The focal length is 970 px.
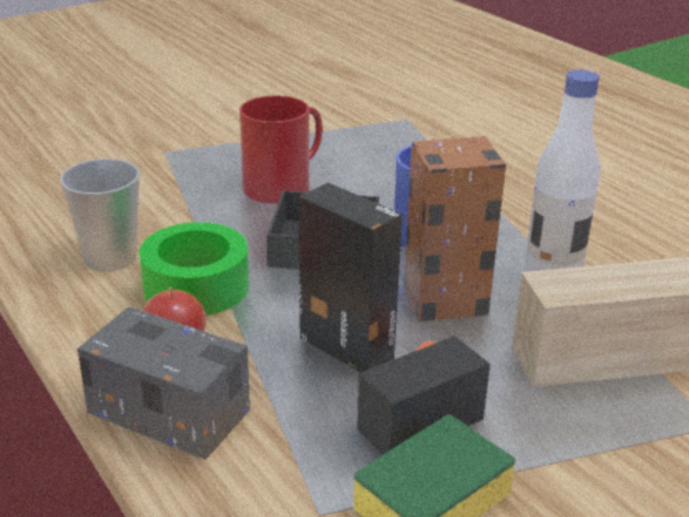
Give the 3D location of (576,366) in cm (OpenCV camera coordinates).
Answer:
(20.9, 9.8, 89.6)

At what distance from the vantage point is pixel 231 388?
32.19 inches

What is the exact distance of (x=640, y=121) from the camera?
1.42 metres

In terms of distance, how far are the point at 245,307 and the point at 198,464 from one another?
0.757ft

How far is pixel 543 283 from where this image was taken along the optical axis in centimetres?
88.7

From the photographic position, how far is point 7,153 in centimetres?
130.9

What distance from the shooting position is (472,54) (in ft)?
5.44

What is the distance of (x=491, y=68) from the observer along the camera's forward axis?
1602 millimetres

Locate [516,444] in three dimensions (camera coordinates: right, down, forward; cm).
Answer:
(14.4, 15.7, 83.3)

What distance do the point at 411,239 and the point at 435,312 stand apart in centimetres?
7.6

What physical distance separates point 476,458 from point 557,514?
0.253 feet

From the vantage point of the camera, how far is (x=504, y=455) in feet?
2.51

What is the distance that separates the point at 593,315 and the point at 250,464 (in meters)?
0.33

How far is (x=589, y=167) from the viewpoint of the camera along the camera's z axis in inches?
37.56

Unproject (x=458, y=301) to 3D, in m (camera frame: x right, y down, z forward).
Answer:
(0.113, 0.043, 0.979)

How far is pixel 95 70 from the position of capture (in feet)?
5.19

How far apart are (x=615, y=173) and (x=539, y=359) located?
474mm
